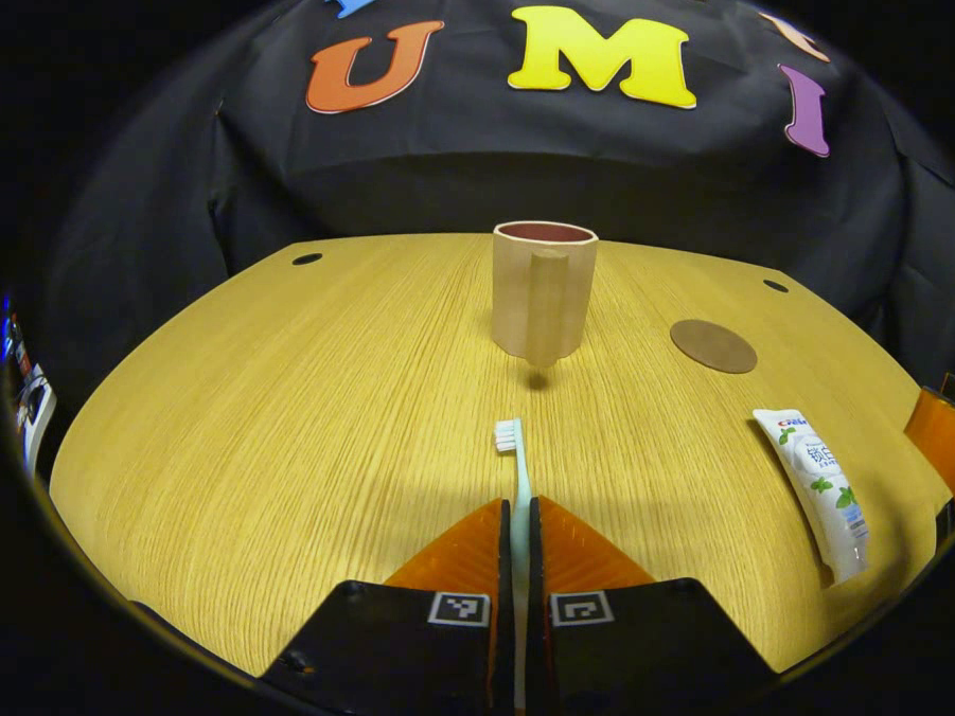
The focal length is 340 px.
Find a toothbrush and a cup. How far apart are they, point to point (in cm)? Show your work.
Toothbrush: at (509, 437), depth ≈ 18.2 cm
Cup: at (542, 250), depth ≈ 18.1 cm
Offset across the image ≈ 12.0 cm
Depth offset = 18.2 - 18.1 = 0.1 cm
Total distance = √(offset across the image² + depth offset²) = √(12.0² + 0.1²) = 12.0 cm
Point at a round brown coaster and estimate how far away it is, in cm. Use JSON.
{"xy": [711, 345], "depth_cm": 27.9}
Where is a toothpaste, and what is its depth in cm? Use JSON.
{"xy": [801, 462], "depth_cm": 14.1}
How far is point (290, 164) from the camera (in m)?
0.422
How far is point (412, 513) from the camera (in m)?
0.142
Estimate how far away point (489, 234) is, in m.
0.541
